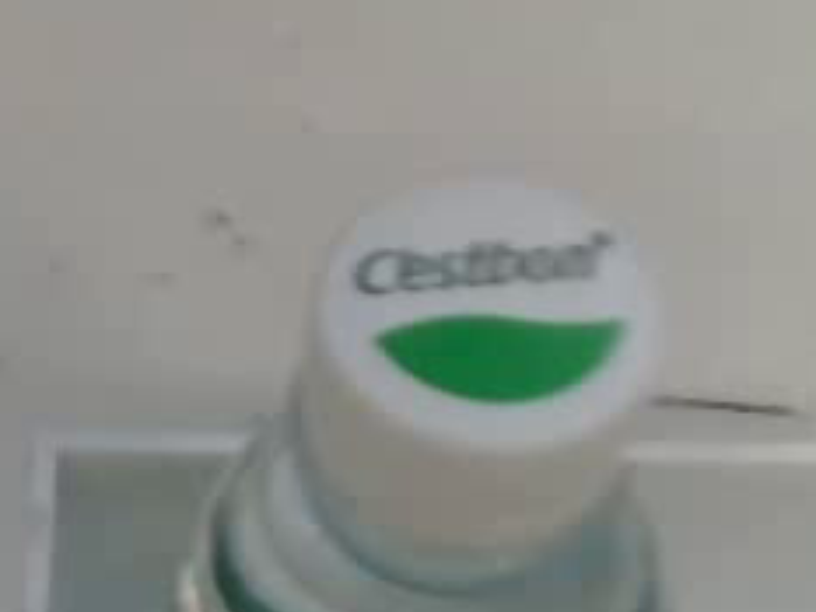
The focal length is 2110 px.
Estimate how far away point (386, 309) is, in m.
0.19
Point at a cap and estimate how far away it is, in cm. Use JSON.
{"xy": [478, 351], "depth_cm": 18.8}
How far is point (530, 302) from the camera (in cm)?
19.0
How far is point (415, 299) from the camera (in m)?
0.19
